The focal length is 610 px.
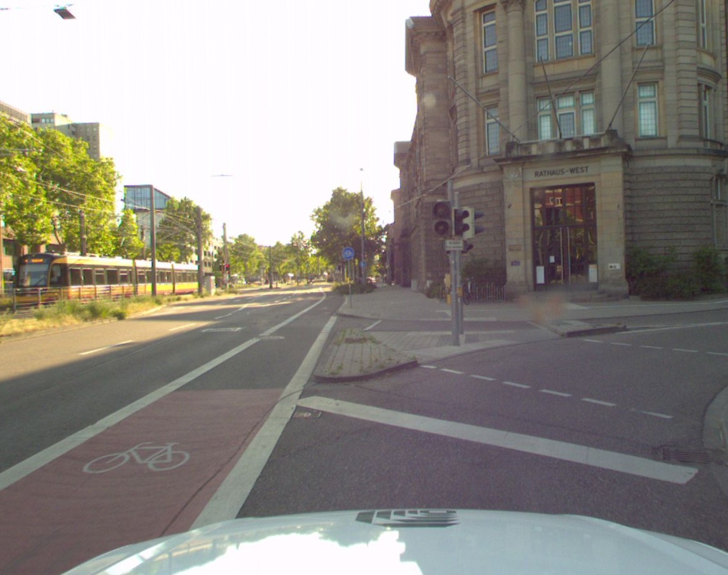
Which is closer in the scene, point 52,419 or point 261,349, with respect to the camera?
point 52,419

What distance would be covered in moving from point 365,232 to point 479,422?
2606 inches

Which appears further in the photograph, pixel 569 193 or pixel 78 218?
pixel 78 218

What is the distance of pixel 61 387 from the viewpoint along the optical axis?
926cm

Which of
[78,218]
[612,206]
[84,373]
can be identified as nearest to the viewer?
[84,373]

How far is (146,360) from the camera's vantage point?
40.3ft

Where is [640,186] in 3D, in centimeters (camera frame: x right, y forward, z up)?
(1298, 2798, 467)

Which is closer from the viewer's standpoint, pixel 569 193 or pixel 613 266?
pixel 613 266

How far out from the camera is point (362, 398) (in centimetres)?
771

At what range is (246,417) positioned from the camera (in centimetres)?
686

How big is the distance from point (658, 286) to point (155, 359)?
2220 cm

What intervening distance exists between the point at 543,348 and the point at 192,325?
1342 centimetres

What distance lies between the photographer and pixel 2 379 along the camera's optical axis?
1012cm

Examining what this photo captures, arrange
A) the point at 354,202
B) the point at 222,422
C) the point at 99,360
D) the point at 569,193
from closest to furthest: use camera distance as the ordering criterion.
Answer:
the point at 222,422 → the point at 99,360 → the point at 569,193 → the point at 354,202

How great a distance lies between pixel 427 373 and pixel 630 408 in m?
3.22

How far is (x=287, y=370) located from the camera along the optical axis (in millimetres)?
10305

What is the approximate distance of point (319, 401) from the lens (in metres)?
7.68

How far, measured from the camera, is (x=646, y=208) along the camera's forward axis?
28.3m

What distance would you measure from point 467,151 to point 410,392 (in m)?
27.2

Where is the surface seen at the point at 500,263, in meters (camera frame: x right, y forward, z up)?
(7.17, 31.54, 1.25)

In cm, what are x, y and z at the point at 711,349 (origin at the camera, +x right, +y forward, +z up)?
(661, 1133, -115)

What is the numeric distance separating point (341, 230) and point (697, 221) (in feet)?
150

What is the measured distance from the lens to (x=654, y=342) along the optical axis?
41.3 feet
